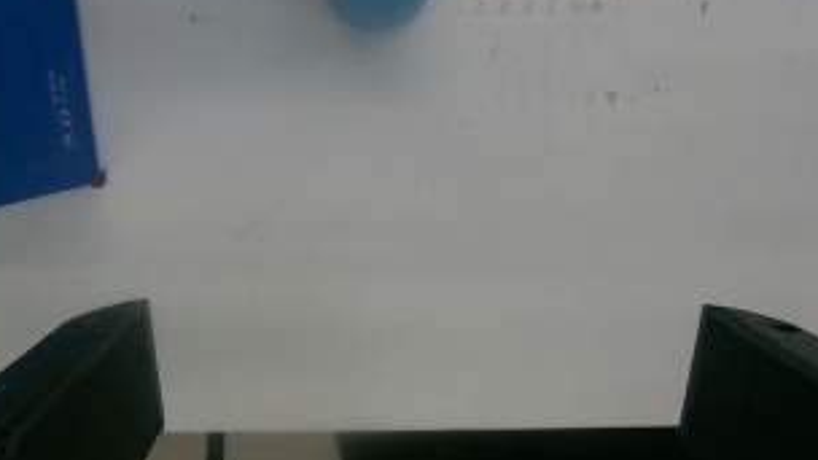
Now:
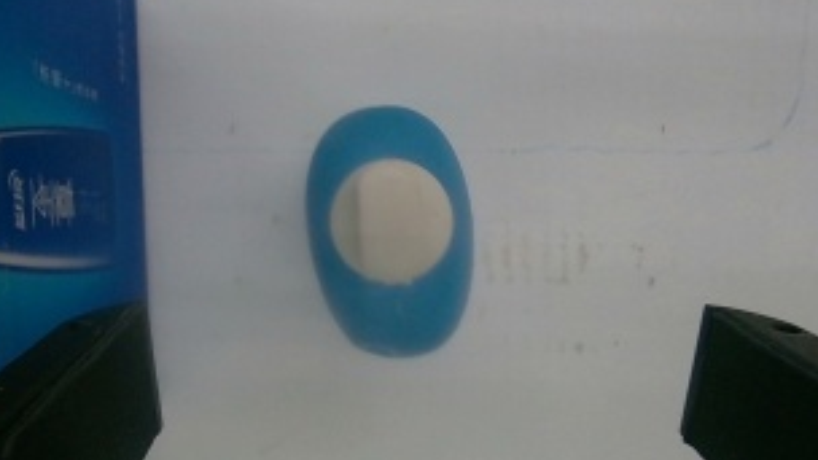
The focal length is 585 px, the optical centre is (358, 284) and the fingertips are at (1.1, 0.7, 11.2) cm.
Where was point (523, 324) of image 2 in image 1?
[546, 71]
